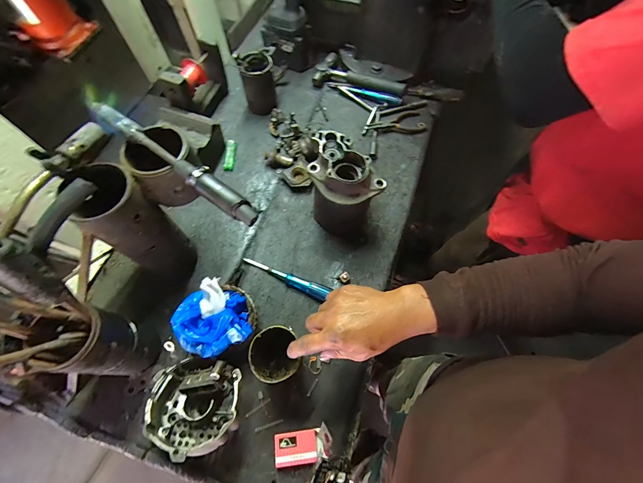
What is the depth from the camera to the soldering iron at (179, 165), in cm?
37.3
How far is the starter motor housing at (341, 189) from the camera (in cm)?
55.3
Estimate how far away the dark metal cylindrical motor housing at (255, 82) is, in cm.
69.0
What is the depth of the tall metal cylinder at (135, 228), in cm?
46.5
